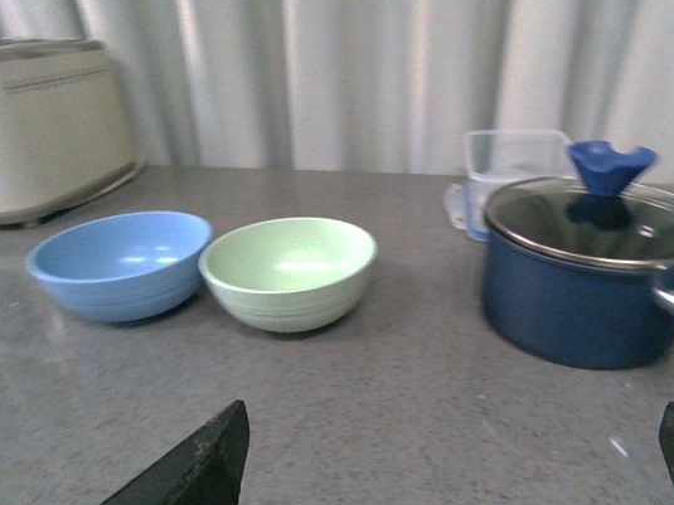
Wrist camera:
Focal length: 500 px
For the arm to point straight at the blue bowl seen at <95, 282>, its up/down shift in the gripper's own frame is 9 centimetres down.
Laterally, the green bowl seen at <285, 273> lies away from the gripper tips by 11 centimetres left.
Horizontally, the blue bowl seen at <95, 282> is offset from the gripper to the left.
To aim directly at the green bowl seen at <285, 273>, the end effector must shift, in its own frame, down.
